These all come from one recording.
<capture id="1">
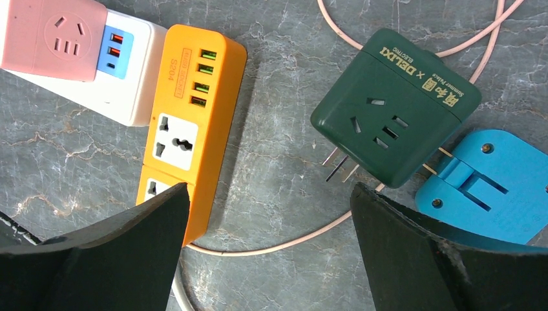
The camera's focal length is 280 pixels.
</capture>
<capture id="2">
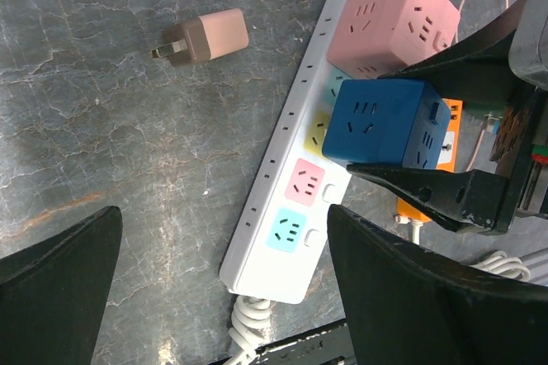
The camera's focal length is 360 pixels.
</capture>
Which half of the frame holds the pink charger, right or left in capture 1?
left
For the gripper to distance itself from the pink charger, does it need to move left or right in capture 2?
left
